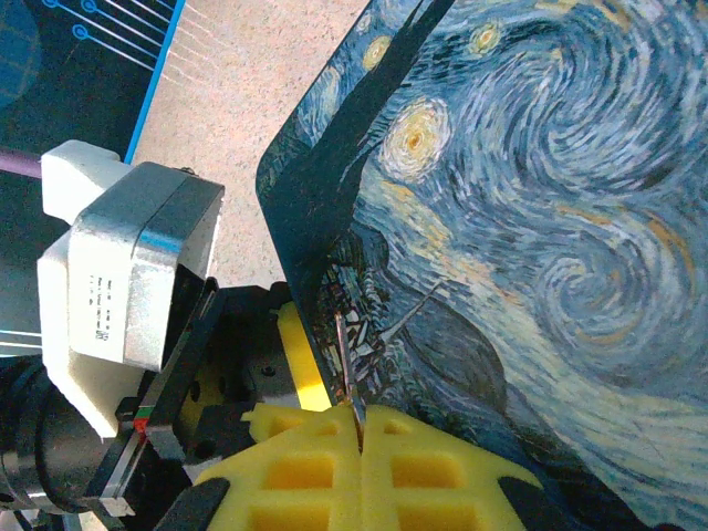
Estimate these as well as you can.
How much distance separates the camera from the key at 345,361? (in centimeters)
Its depth is about 11.3cm.
Could you figure out which of pixel 413,147 and the painted tin at 531,221 is farther away?
Pixel 413,147, I'd say.
Need depth of pixel 84,248 from the camera. (in centimeters)
9.3cm from the camera.
Which is farther out, pixel 228,433 or pixel 616,76?
I'd go with pixel 228,433.
How far is pixel 500,180 from where the picture was taken? (in centimeters)
It's 9.3cm away.
Quick one: depth of pixel 160,190? (in centimeters)
It's roughly 11.1cm from the lens.
What depth would a depth sensor at the camera report for pixel 496,35? (in centimeters)
That's 10.1cm.
